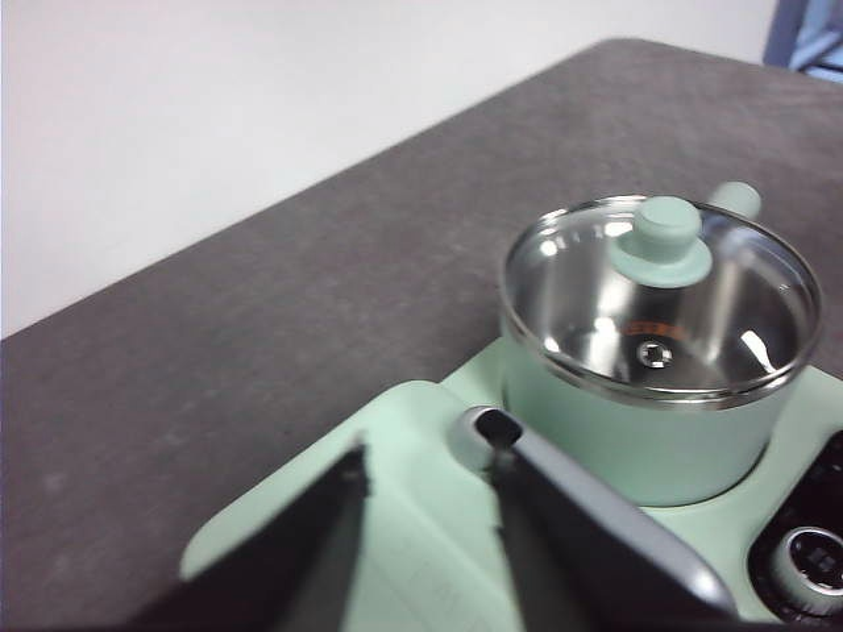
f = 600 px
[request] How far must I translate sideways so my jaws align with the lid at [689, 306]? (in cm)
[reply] 13.3 centimeters right
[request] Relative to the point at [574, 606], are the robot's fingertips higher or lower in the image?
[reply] higher
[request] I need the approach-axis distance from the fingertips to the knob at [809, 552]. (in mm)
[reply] about 112 millimeters
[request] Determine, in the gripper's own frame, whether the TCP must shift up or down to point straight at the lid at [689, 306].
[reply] down
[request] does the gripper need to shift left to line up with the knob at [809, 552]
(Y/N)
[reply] N
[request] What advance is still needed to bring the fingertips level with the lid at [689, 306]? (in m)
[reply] about 0.189 meters
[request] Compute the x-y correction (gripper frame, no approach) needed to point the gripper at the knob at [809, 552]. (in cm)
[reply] 17.0 centimeters right and 12.4 centimeters down
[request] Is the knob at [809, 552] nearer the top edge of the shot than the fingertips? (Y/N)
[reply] N
